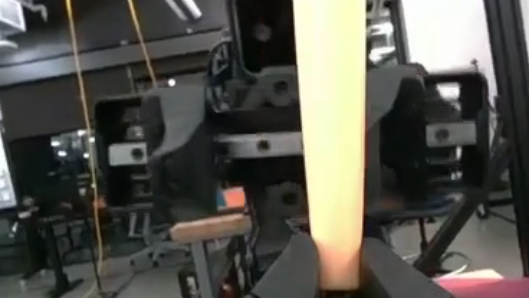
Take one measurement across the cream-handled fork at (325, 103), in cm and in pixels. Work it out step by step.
Real span ~ 1.4 cm
Edges: (300, 104), (366, 102)
Span in pixels = sqrt((366 - 300)**2 + (104 - 102)**2) = 66 px
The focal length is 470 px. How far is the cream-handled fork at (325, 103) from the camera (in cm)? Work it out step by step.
Depth = focal length * real span / span in pixels = 470 * 1.4 / 66 = 10.0 cm
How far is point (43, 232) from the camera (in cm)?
421.3
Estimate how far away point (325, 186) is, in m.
0.096
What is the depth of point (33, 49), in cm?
452.4
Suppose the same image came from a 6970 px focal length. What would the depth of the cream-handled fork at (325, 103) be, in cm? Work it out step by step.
Depth = focal length * real span / span in pixels = 6970 * 1.4 / 66 = 147.8 cm
